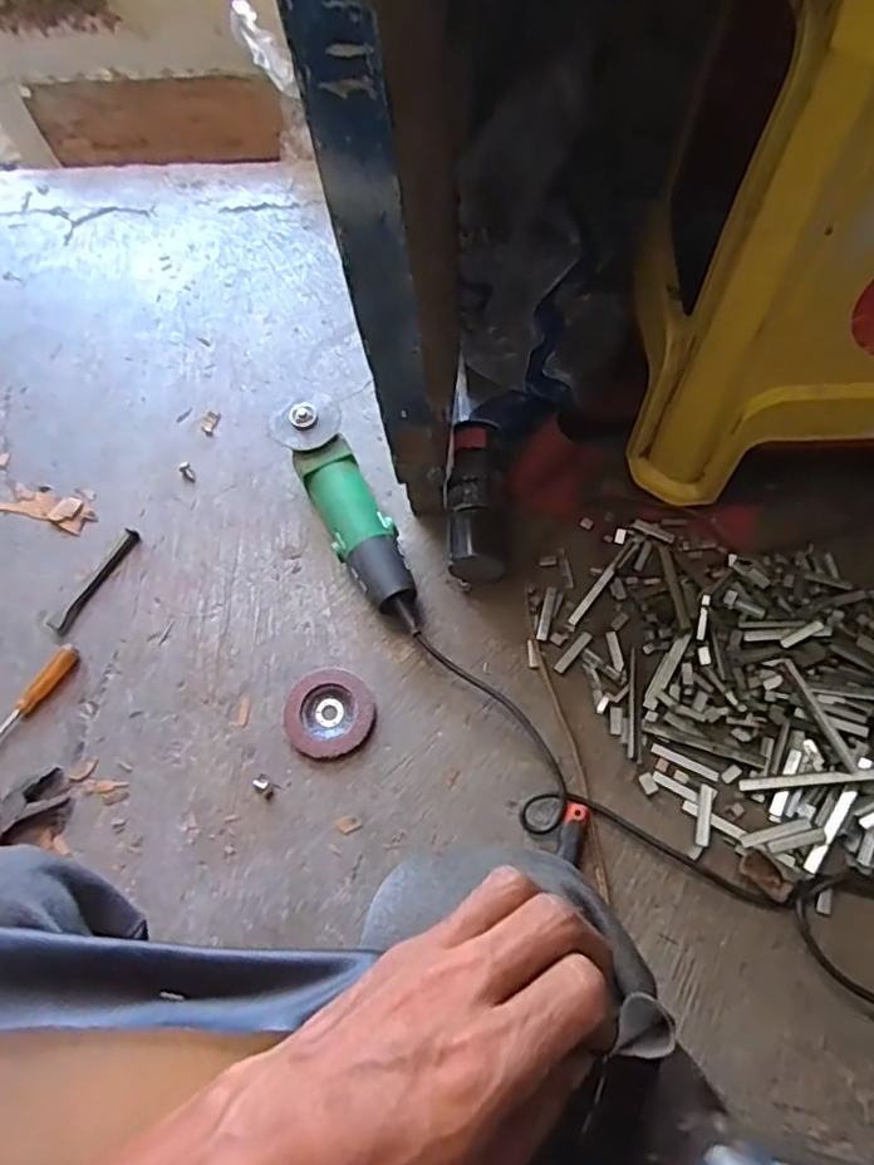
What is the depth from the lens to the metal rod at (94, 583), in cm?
80.1
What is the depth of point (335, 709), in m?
0.712
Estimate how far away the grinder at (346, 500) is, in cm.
77.1
